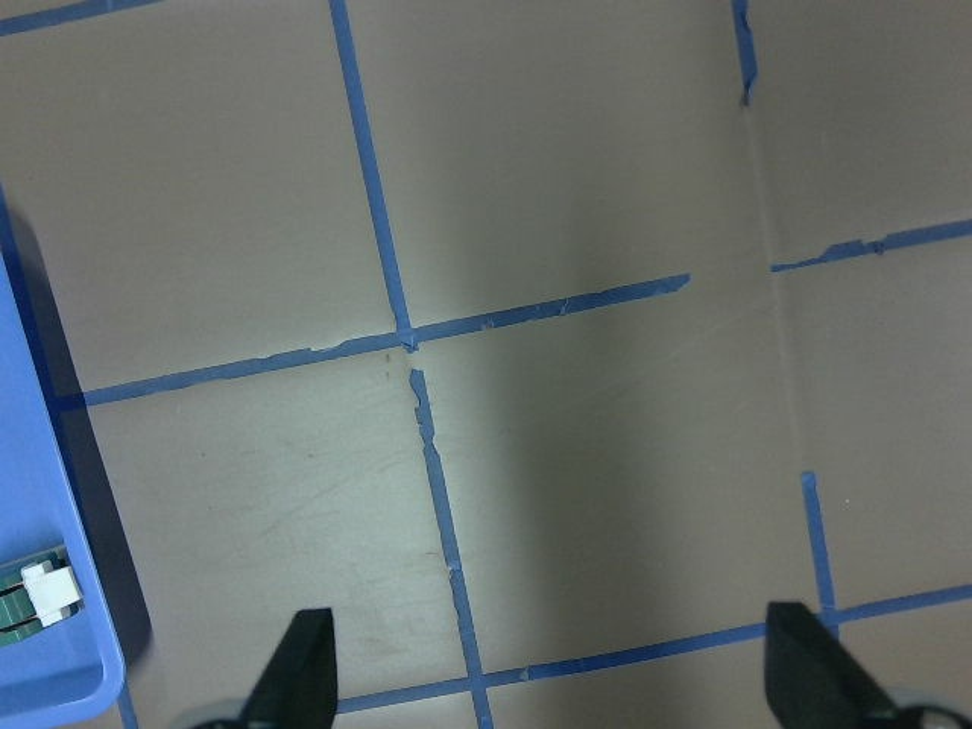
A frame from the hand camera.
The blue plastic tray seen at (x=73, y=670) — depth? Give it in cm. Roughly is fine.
48 cm.

